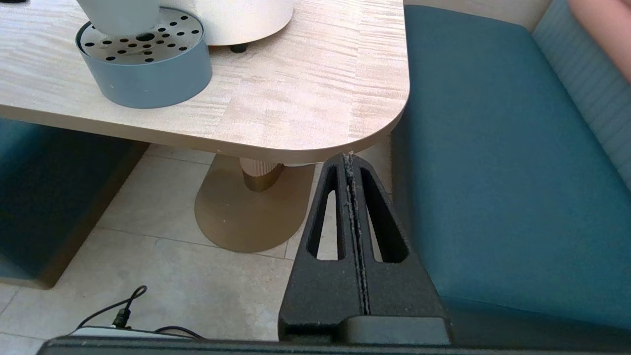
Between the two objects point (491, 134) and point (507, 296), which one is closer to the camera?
point (507, 296)

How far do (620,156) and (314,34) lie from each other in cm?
78.8

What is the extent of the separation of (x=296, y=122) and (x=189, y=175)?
0.925m

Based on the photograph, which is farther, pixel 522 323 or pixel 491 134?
pixel 491 134

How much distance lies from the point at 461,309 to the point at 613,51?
778mm

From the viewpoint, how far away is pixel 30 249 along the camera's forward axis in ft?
2.510

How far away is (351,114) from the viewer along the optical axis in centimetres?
34.5

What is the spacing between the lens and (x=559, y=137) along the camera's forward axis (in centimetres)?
76.3

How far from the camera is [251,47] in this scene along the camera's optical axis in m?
0.419

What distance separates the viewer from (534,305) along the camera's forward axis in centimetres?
51.8

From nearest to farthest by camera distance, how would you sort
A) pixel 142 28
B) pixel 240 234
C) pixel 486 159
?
pixel 142 28, pixel 486 159, pixel 240 234

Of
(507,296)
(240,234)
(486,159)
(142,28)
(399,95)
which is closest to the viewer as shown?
(142,28)

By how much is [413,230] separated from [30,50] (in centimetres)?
64.2

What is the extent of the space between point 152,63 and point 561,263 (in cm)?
69.7

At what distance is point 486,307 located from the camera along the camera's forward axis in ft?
1.737

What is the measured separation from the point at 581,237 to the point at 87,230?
124.7cm

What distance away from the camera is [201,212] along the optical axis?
3.462 ft

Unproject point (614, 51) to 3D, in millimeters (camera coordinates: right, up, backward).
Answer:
(753, 321, -789)

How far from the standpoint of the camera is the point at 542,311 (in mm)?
517

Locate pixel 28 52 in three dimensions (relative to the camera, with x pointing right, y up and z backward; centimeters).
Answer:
(-34.1, 15.2, -37.7)

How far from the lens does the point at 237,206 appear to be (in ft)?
3.539

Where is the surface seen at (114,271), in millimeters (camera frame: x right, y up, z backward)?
(-584, -268, -918)

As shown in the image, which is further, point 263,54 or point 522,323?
point 522,323
